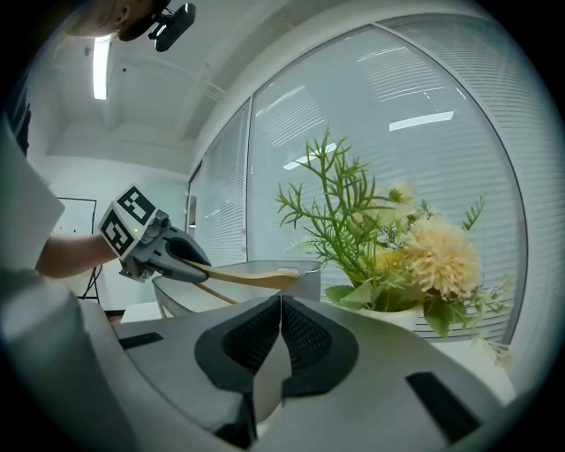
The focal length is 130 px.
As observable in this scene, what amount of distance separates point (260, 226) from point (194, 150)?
9.131ft

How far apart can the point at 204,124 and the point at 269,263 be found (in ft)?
10.440

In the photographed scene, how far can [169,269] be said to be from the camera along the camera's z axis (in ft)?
0.526

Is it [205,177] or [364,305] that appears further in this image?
[205,177]

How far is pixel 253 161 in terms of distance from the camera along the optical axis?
2.452 ft

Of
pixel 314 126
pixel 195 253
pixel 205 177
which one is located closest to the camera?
pixel 195 253

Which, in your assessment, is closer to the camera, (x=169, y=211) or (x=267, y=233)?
(x=267, y=233)

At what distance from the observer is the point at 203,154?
160.6cm

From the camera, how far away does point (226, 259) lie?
2.877 feet

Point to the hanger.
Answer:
[248,278]

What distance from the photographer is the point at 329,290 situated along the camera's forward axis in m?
0.108

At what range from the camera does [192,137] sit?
233.3 centimetres

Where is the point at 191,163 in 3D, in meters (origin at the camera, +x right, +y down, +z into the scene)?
(-1.852, -1.288, 2.253)

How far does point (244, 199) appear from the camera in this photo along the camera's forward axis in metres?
0.748

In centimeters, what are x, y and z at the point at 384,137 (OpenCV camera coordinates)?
(32.2, -28.4, 31.2)

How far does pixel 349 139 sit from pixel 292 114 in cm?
38.0

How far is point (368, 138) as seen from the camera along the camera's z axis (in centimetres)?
34.6

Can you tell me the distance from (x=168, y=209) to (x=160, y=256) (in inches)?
99.54
